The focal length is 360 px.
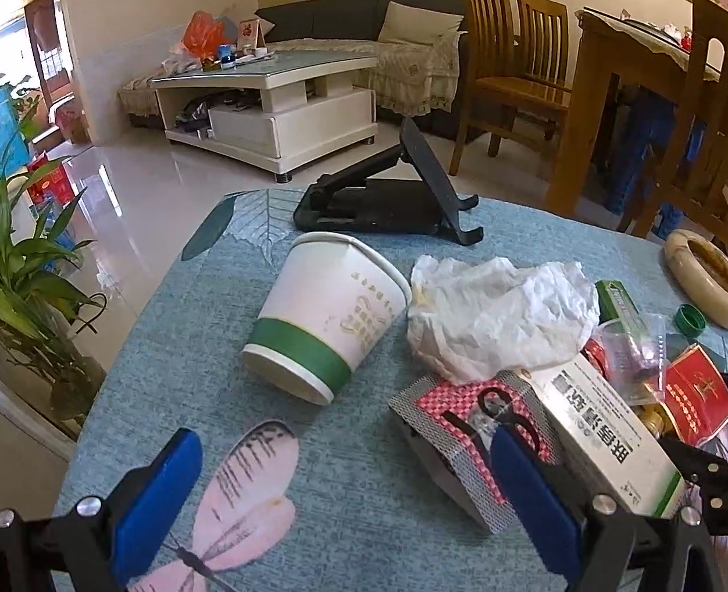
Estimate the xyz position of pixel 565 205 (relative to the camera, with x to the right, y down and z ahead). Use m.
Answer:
(0.587, -0.274, 0.904)

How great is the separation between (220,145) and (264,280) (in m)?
1.48

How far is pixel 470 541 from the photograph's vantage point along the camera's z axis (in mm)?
126

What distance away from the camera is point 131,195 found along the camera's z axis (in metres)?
1.40

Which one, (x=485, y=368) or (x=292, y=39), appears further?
(x=292, y=39)

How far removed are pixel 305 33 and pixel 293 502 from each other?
124.47 inches

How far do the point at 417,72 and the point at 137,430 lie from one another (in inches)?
70.57

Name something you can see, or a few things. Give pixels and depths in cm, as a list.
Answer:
- red-checked box (464, 436): 13.6 cm
- paper cup (324, 314): 15.7 cm

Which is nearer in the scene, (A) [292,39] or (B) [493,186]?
(B) [493,186]

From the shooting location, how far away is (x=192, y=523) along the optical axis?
0.424 feet

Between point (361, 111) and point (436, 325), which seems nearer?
point (436, 325)

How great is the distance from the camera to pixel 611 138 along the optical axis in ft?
4.74

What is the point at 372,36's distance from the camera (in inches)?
79.27

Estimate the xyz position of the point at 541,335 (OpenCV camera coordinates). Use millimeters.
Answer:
(95, 20, 173)

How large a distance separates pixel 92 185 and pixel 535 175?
2.34m

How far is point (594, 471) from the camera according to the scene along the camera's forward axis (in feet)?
0.41

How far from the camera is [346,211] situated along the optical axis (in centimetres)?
27.4

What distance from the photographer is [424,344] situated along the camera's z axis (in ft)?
0.60
